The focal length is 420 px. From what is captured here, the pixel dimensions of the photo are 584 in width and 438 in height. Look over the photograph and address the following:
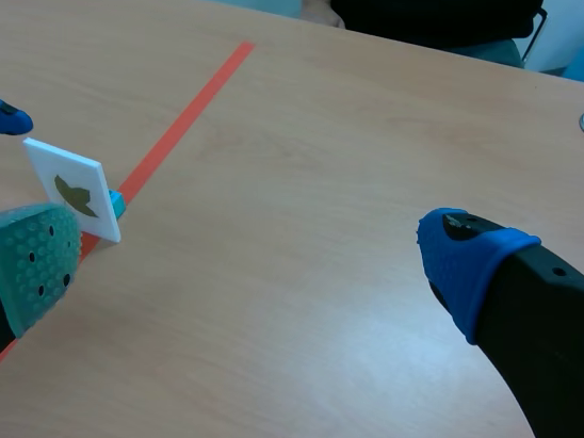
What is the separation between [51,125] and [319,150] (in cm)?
29.8

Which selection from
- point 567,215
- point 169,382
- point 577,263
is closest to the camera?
point 169,382

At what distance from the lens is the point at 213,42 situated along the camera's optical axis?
1.890ft

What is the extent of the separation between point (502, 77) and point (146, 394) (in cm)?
57.4

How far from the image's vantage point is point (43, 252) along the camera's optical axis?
9.6cm

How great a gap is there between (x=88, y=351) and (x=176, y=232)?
0.120m

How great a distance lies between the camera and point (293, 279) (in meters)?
0.354

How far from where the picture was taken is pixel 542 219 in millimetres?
412

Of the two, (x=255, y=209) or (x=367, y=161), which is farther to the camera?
(x=367, y=161)

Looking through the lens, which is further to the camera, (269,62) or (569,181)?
(269,62)

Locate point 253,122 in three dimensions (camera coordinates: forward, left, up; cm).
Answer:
(47.6, 4.5, 11.1)

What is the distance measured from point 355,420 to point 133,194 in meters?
0.279

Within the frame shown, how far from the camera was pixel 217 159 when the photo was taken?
0.436 metres

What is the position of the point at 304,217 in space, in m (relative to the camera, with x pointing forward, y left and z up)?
(0.395, -0.011, 0.001)

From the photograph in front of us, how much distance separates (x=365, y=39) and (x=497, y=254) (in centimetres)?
58.7

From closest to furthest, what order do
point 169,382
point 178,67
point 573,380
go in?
point 573,380
point 169,382
point 178,67

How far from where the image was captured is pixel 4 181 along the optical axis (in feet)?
1.317

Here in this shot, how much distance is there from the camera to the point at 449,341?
1.077 ft

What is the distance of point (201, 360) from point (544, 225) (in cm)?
34.3

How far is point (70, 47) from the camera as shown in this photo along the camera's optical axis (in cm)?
55.1

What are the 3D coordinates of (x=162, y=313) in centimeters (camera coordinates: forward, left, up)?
(32.8, 10.2, -7.5)

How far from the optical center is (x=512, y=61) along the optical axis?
79.5cm

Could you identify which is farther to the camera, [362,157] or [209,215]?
[362,157]
